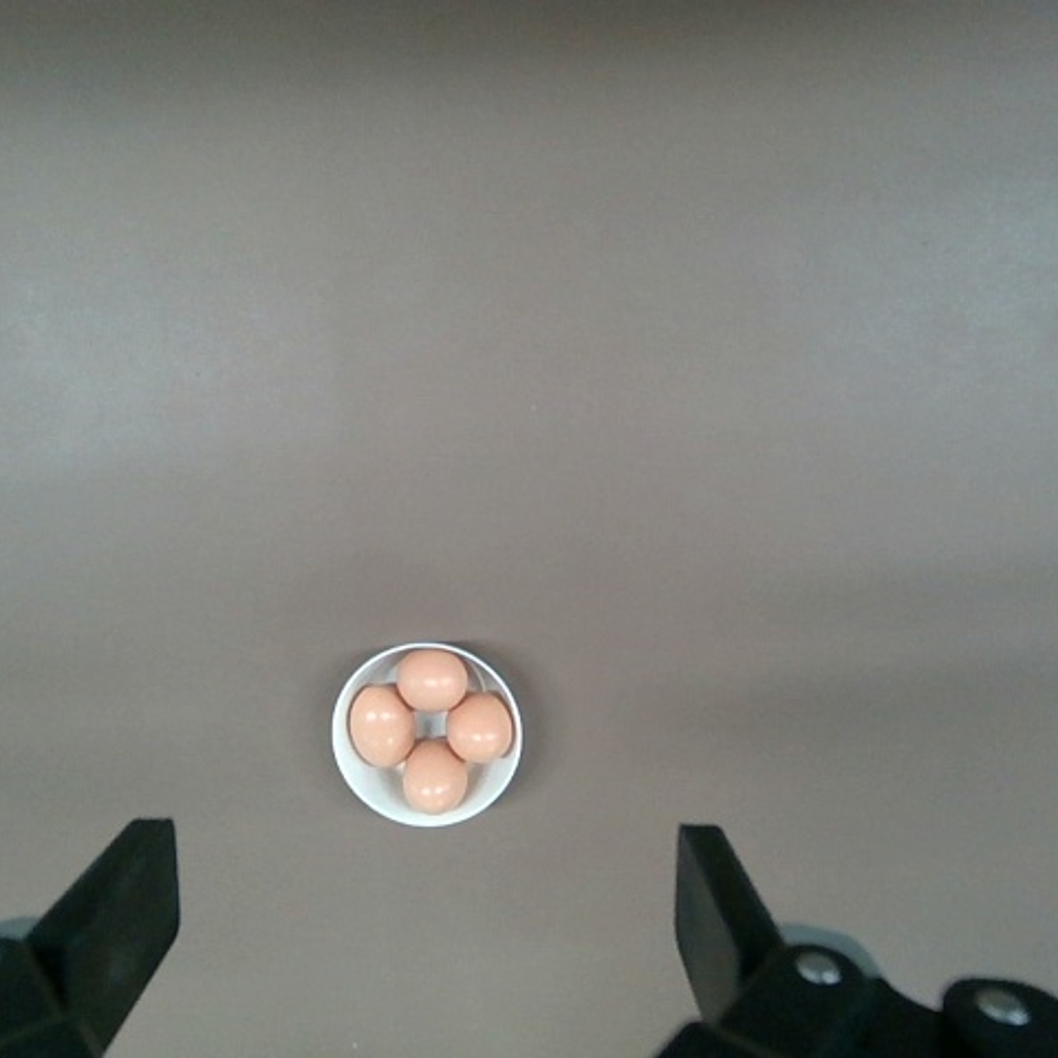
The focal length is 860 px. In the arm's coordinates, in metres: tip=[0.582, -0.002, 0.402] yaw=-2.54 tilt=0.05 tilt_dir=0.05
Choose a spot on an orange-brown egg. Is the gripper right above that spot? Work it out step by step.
Orange-brown egg: pixel (433, 677)
Where the gripper would land: (494, 568)
Error right in the image ≈ -0.036 m
Error up in the image ≈ -0.060 m
Image right, in the arm's axes = (cos(yaw), sin(yaw)) = (cos(-2.54), sin(-2.54)) = (-0.824, -0.566)
Image up, in the arm's axes = (-sin(yaw), cos(yaw)) = (0.566, -0.824)
Move = error right × image right + error up × image up = -0.036 × (-0.824, -0.566) + (-0.060) × (0.566, -0.824) = (-0.004, 0.070) m
Target = tip + move = (0.582, -0.002) + (-0.004, 0.070) = (0.578, 0.068) m
Length of the move = √((-0.004)² + 0.070²) = 0.070 m
Lined up (within 0.02 m)? 0.070 ≥ 0.02, so no
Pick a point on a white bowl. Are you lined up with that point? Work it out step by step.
White bowl: pixel (375, 783)
Where the gripper would land: (494, 568)
Error right in the image ≈ -0.076 m
Error up in the image ≈ -0.133 m
Image right, in the arm's axes = (cos(yaw), sin(yaw)) = (cos(-2.54), sin(-2.54)) = (-0.824, -0.566)
Image up, in the arm's axes = (-sin(yaw), cos(yaw)) = (0.566, -0.824)
Move = error right × image right + error up × image up = -0.076 × (-0.824, -0.566) + (-0.133) × (0.566, -0.824) = (-0.013, 0.153) m
Target = tip + move = (0.582, -0.002) + (-0.013, 0.153) = (0.569, 0.151) m
Length of the move = √((-0.013)² + 0.153²) = 0.154 m
Lined up (within 0.02 m)? 0.154 ≥ 0.02, so no
